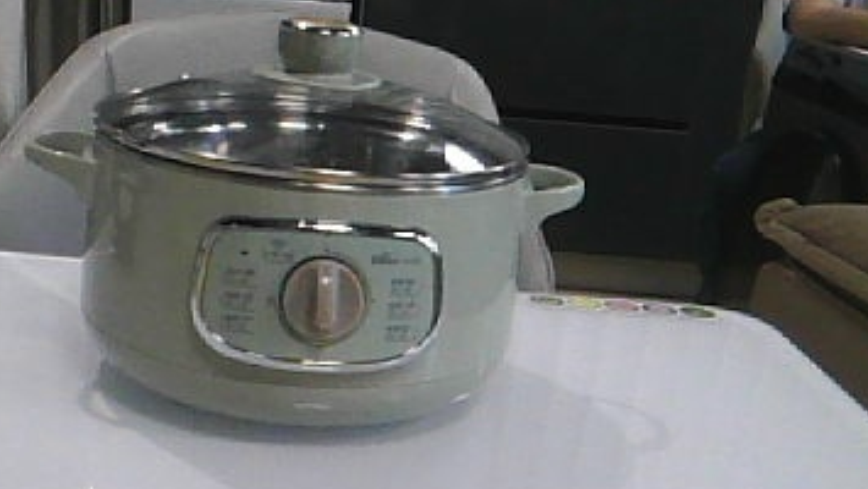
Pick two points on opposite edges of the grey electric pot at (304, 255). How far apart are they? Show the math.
Real size ≈ 25.2 cm
Opposite edges: (98, 105), (493, 368)
Size in the image = √((493 - 98)² + (368 - 105)²) = 475 px
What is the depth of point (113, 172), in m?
0.60
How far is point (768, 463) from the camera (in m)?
0.66
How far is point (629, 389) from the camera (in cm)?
74.2
